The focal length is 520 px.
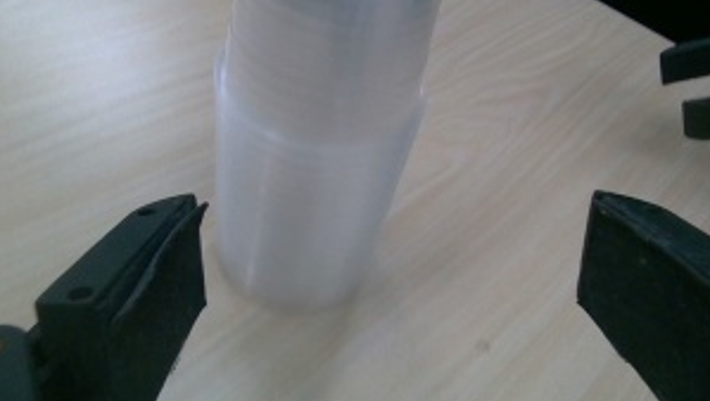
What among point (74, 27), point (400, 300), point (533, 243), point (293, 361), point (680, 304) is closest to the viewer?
point (680, 304)

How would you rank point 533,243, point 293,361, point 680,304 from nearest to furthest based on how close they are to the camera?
point 680,304 → point 293,361 → point 533,243

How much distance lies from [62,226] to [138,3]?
19.0 cm

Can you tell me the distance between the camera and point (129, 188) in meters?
0.244

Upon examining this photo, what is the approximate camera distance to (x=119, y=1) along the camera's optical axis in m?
0.343

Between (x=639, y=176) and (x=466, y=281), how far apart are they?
0.534 ft

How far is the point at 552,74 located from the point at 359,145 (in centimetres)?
28.9

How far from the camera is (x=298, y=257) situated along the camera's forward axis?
0.634 ft

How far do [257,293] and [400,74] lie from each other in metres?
0.110

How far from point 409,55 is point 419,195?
0.456 feet

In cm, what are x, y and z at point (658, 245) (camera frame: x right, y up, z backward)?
(4.6, -0.7, -7.9)

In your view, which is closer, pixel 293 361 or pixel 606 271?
pixel 606 271

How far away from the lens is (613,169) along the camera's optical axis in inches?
13.12

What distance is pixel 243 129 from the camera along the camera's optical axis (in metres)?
0.156

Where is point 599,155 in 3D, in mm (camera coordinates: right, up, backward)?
(160, 30, -340)

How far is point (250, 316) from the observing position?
216 mm

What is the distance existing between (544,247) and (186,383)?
0.622 feet

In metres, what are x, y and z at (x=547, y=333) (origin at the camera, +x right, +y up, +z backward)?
(0.089, -0.062, -0.242)

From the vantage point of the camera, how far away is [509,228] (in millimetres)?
280

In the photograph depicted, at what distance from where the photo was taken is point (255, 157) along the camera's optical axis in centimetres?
16.1

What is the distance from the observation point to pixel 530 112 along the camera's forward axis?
35.6 cm

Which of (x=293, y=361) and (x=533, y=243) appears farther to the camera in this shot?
(x=533, y=243)

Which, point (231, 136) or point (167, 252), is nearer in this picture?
point (167, 252)
